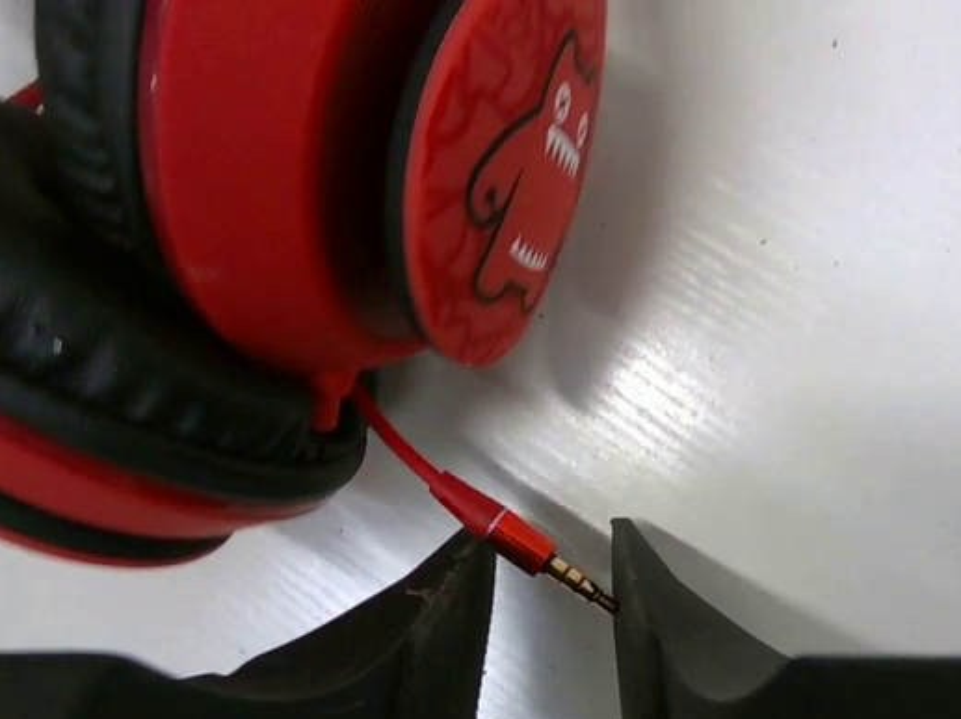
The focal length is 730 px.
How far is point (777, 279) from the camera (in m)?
0.149
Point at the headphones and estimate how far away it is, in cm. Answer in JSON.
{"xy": [263, 199], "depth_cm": 8.7}
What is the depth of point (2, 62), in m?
0.194
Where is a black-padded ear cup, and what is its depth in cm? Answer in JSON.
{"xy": [90, 352], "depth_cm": 8.8}
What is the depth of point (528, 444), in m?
0.159
